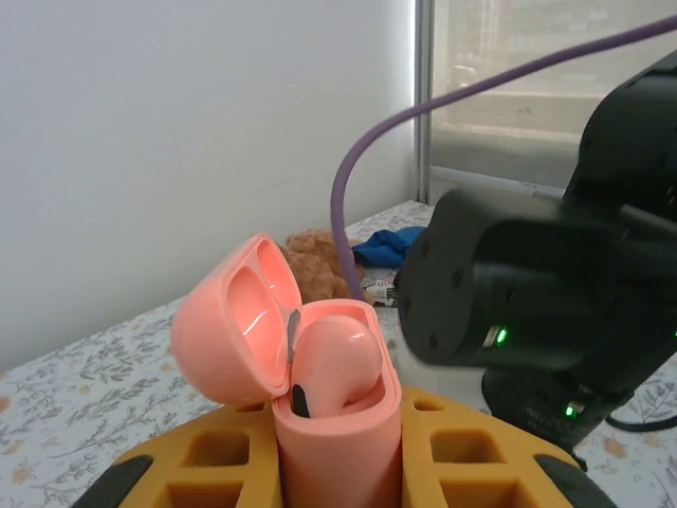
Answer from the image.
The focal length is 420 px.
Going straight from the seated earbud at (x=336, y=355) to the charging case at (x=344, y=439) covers 0.5 inches.
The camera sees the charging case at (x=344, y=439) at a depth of 2.3 inches.
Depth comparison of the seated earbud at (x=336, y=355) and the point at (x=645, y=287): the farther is the point at (x=645, y=287).
